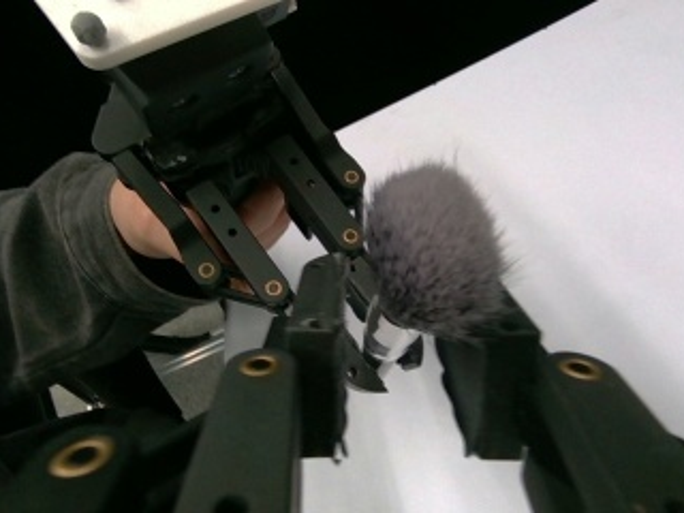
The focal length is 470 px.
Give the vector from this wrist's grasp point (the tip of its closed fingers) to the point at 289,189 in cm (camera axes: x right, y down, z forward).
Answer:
(-3.0, -3.2, 6.5)

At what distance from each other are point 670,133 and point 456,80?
0.720 feet

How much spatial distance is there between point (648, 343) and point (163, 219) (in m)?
0.217

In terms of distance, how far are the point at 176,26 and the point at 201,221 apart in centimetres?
6.9

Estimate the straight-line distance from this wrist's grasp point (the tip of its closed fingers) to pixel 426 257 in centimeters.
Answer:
3.3

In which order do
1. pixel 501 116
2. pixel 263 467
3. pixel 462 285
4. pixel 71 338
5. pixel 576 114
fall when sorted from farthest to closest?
pixel 501 116, pixel 576 114, pixel 71 338, pixel 462 285, pixel 263 467

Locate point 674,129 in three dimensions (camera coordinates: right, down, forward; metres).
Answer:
(0.218, -0.084, 0.301)

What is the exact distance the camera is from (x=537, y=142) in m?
0.351

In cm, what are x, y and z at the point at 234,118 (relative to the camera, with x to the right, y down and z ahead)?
(-4.0, -5.1, 17.2)

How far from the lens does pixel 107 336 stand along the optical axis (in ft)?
1.009

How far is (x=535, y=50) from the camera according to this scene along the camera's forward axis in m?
0.448

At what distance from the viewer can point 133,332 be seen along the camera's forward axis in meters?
0.316

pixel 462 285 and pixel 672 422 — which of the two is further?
pixel 672 422

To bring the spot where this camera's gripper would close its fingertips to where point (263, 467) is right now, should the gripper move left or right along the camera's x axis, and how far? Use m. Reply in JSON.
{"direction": "left", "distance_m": 0.018}

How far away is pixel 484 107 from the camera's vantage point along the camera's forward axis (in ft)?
1.359

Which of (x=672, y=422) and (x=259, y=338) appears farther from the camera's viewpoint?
(x=259, y=338)

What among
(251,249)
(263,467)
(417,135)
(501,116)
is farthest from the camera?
(417,135)

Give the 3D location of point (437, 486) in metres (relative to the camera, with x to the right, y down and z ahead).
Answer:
(0.043, 0.103, 0.207)

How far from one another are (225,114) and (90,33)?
0.058 meters

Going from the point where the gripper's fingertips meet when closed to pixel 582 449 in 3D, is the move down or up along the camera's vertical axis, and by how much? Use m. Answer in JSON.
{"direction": "down", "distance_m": 0.016}

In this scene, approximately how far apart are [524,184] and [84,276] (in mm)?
293

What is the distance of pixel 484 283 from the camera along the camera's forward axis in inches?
3.11

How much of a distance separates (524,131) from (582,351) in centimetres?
20.7

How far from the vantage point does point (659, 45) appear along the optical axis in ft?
1.218

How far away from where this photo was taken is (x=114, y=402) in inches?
19.11

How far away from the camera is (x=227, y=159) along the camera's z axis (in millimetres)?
174

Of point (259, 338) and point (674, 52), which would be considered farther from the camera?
point (674, 52)
